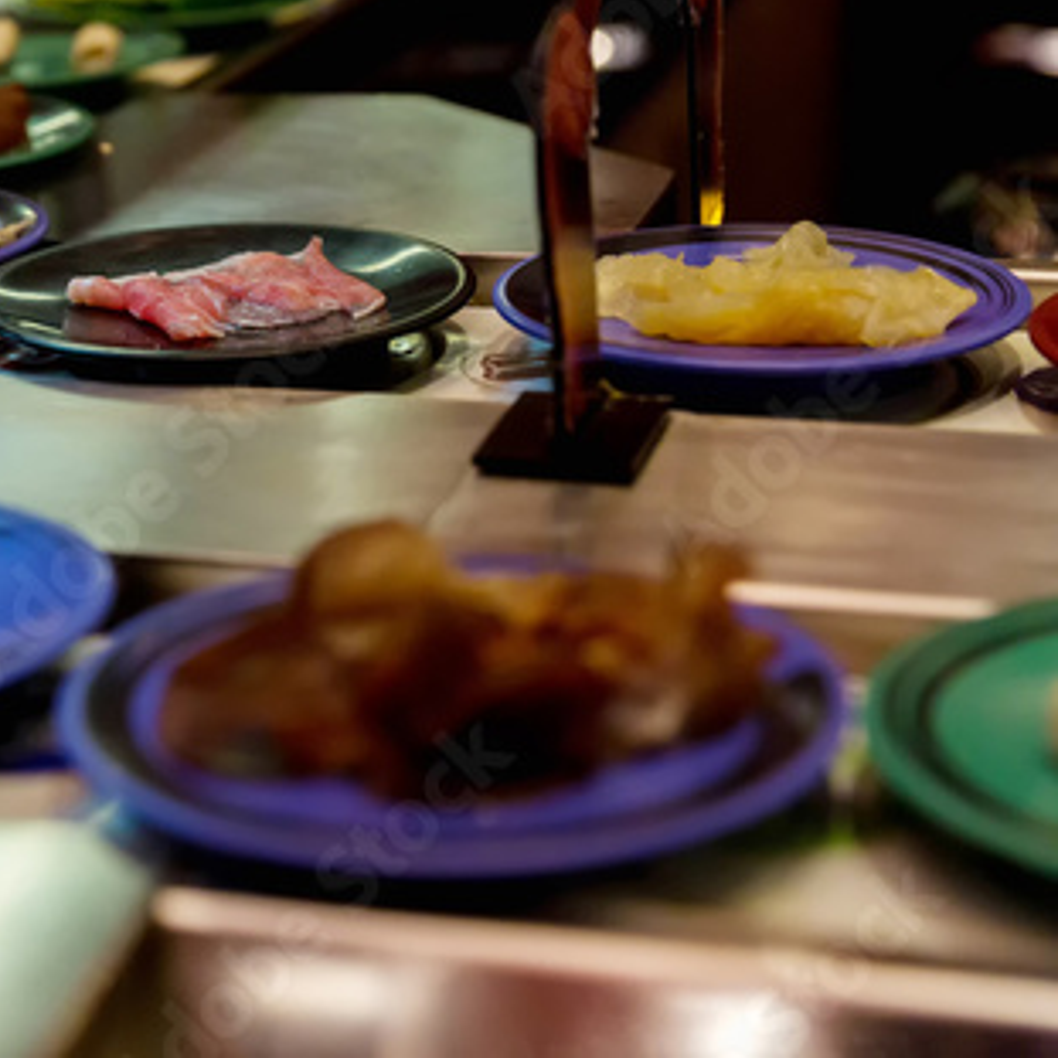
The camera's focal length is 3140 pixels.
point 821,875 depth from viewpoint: 61.6 cm
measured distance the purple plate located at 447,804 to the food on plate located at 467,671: 2.7 cm
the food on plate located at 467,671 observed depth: 62.2 cm
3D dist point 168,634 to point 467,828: 9.2 cm
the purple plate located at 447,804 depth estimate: 62.1 cm
